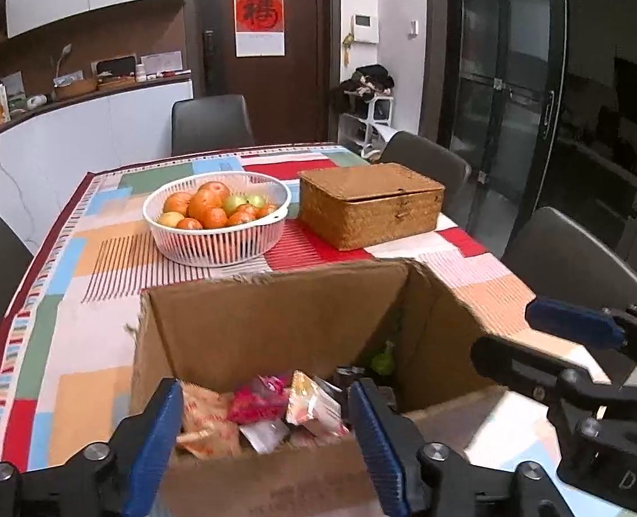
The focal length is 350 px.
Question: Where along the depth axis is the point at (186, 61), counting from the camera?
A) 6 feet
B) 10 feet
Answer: A

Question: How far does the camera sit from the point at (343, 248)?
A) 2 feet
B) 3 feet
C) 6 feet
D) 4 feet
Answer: A

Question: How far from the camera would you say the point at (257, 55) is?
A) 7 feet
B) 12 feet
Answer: A

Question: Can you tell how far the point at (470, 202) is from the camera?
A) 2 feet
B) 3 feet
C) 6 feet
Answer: C

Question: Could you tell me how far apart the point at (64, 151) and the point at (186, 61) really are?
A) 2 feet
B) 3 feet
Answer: B

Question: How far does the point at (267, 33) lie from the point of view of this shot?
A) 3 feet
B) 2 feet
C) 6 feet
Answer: C

